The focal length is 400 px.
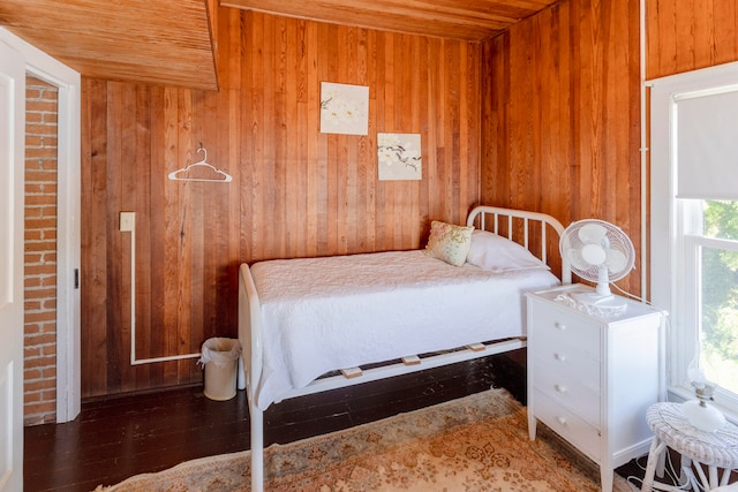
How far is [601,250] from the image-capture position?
77.9 inches

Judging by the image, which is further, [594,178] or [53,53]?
[594,178]

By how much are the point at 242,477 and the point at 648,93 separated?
9.27 ft

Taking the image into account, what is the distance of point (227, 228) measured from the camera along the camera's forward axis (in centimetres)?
283

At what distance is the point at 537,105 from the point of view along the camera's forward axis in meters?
2.86

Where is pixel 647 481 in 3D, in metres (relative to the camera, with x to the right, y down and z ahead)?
(1.19, 1.01, 1.70)

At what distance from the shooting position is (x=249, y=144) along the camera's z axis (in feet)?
9.33

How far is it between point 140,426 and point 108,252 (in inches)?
43.9

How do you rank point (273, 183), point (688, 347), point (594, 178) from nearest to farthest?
point (688, 347)
point (594, 178)
point (273, 183)

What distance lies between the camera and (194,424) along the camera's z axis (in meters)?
2.35

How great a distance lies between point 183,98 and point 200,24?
3.92ft

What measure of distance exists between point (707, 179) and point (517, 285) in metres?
1.02

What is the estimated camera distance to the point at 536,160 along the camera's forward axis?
289 centimetres

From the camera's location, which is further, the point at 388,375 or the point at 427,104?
the point at 427,104

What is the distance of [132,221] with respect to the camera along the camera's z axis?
2.62 meters

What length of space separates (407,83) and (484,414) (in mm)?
2524

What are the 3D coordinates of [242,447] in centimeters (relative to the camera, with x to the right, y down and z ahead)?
(-68, 109, 215)

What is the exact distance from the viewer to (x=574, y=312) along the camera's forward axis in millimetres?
1914

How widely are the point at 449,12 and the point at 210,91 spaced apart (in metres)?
1.78

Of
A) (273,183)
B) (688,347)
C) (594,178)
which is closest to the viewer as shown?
(688,347)

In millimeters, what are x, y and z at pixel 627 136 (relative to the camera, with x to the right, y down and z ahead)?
(1441, -610, 2217)

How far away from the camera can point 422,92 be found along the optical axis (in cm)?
329
